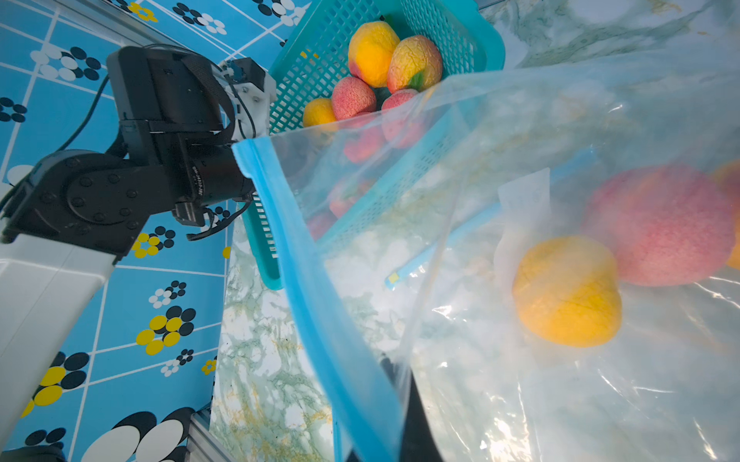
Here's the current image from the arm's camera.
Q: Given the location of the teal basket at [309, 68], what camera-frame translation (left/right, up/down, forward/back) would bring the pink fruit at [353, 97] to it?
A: 71 millimetres to the left, 61 millimetres up, 43 millimetres forward
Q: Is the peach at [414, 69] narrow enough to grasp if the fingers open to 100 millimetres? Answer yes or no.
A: yes
